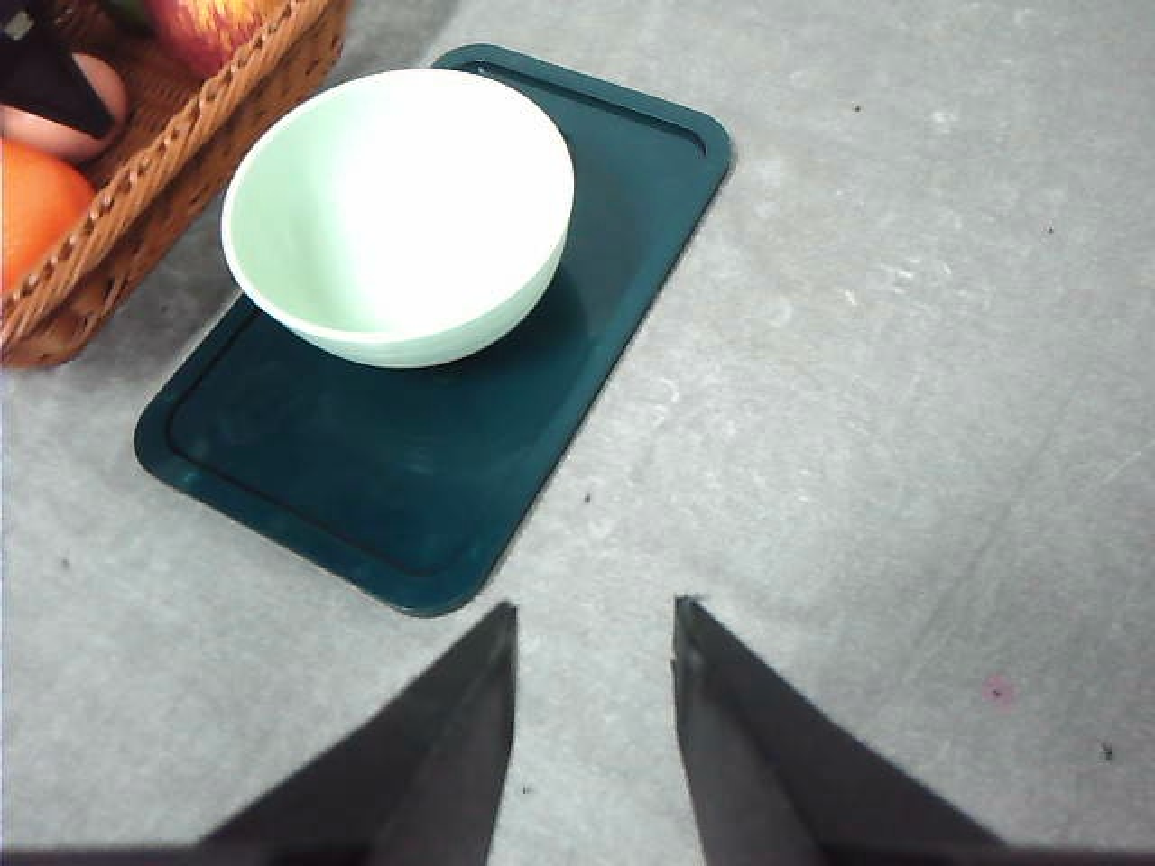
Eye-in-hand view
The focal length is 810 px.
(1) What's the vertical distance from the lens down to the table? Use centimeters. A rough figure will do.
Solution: 30 cm
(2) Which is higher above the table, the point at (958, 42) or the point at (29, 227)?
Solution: The point at (29, 227)
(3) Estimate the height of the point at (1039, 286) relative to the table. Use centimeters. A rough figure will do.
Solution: 0 cm
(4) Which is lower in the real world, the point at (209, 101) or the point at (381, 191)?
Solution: The point at (381, 191)
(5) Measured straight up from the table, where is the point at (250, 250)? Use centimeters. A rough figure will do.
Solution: 6 cm
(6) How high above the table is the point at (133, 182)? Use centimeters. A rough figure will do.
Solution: 7 cm
